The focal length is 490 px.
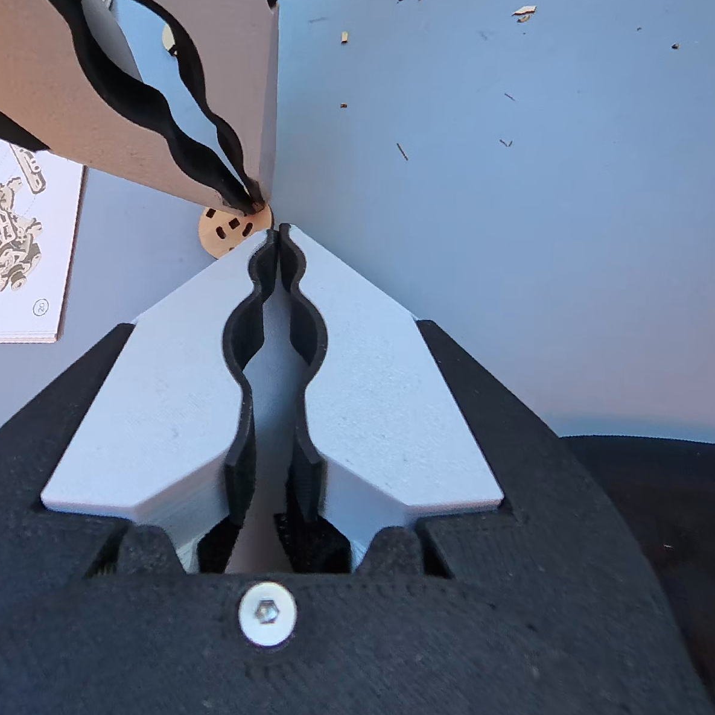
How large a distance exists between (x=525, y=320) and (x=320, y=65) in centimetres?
11.0

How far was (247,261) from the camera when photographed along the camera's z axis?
0.362ft

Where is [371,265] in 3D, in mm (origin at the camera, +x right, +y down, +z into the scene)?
(3, -29, 148)

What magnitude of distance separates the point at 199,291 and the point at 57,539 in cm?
5.4

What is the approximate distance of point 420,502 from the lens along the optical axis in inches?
2.78

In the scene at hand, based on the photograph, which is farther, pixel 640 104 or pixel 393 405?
pixel 640 104

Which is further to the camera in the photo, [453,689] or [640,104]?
[640,104]

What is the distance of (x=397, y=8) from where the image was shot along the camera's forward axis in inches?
6.19

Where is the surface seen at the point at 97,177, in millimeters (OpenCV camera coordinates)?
(-99, -69, 163)

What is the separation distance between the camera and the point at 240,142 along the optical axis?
0.376 ft

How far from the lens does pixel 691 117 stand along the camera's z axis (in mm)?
142

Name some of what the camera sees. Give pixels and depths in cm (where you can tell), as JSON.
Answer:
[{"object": "small wooden disc", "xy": [224, 236]}, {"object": "grey-blue table", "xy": [581, 198], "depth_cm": 14.3}]

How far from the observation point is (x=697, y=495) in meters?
0.12

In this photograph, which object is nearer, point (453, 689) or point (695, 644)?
point (453, 689)

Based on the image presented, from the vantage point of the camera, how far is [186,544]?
7.5 centimetres

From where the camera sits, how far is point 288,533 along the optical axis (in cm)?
14.2

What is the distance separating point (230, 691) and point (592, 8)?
0.19 metres

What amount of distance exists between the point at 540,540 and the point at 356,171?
119 millimetres
